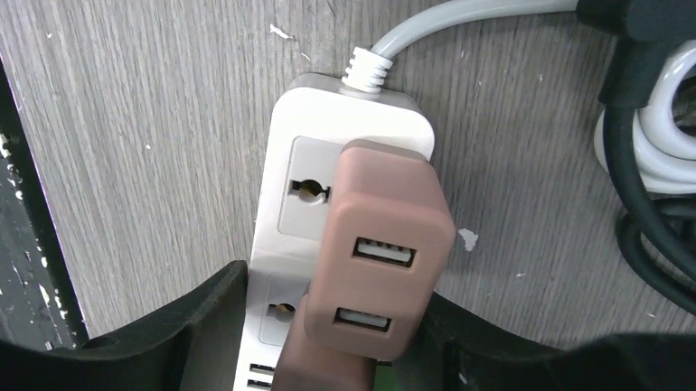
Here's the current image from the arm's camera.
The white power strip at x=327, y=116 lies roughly 61 mm from the fingertips.
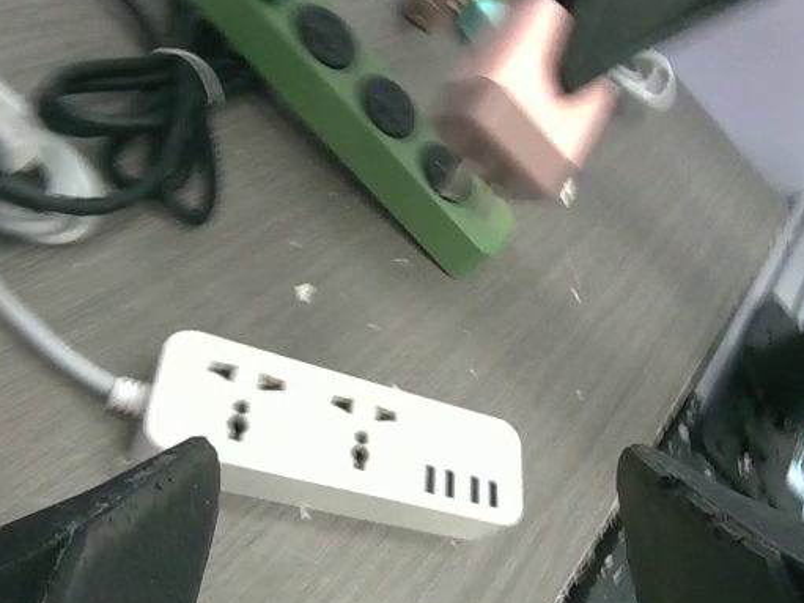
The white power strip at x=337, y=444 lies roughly 120 mm from the fingertips.
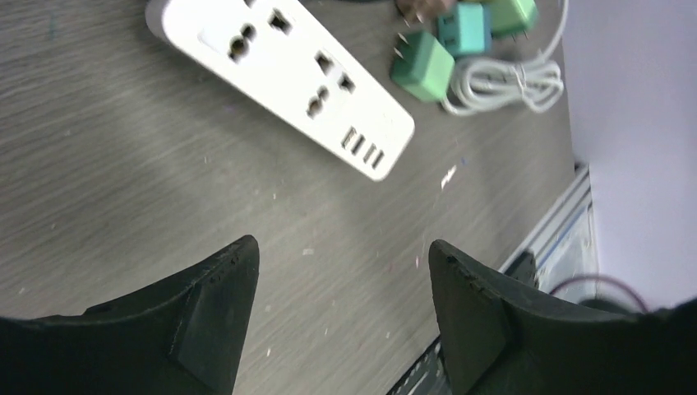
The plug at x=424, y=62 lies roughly 184 mm from the fingertips.
